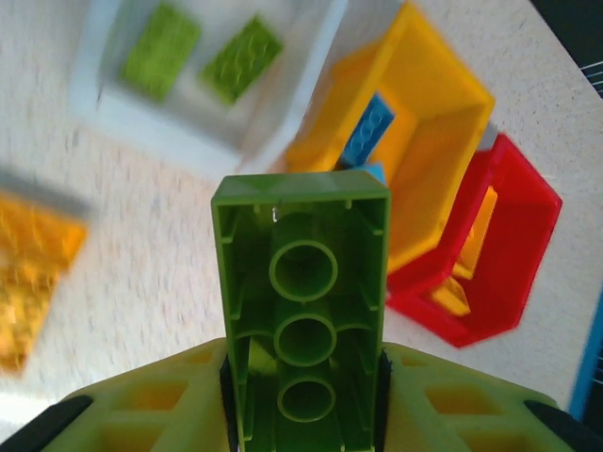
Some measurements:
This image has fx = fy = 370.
**Question:** Give the range difference of pixel <68, 218> relative to pixel <455, 422>. In cm, please.
**Answer:** 18.2

**Question:** Tell me the depth offset from pixel <47, 295> to pixel <513, 77>. In cm, please.
**Answer:** 22.2

**Question:** Pixel <322, 176> is how far from the camera in cm?
**Answer:** 8.3

**Question:** is the camera less than 18 cm away from pixel <47, 30>
Return a boolean.
**Answer:** False

**Question:** What's the distance from my viewpoint to pixel <384, 256> in cm?
**Answer:** 7.4

**Question:** How far are pixel <47, 295> and pixel <384, 256> from each other in cm?
**Answer:** 22.9

